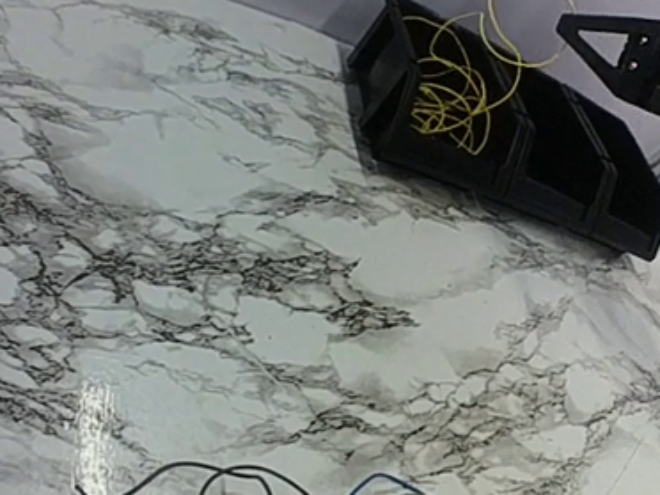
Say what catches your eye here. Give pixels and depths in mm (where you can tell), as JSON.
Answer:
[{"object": "black cable", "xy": [208, 479]}, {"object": "black bin", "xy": [589, 172], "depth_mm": 542}]

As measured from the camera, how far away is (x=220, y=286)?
0.33 metres

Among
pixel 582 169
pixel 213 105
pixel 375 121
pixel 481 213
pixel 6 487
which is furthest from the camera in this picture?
pixel 582 169

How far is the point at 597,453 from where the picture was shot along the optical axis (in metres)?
0.40

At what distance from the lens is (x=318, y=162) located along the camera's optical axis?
0.44 meters

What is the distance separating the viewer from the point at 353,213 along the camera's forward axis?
423mm

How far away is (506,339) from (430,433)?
0.12 meters

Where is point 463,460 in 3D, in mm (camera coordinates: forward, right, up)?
(337, 79, -128)

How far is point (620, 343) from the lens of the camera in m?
0.51

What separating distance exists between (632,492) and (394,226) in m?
0.28

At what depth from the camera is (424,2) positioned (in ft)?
1.91

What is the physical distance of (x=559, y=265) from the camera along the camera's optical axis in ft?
1.73

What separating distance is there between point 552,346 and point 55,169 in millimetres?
378

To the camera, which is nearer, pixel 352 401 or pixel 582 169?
pixel 352 401

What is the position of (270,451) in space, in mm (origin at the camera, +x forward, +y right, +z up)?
(282, -29, -100)

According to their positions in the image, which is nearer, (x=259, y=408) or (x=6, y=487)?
(x=6, y=487)

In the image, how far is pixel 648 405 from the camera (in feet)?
1.55

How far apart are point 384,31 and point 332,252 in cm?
22.4
